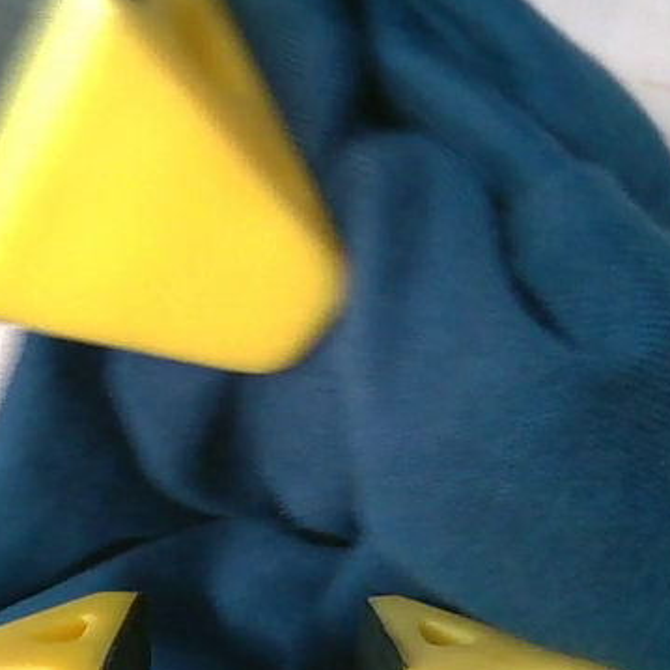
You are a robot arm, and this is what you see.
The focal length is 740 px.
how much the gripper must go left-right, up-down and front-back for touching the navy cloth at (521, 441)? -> right 0.024 m; up 0.037 m; back 0.013 m
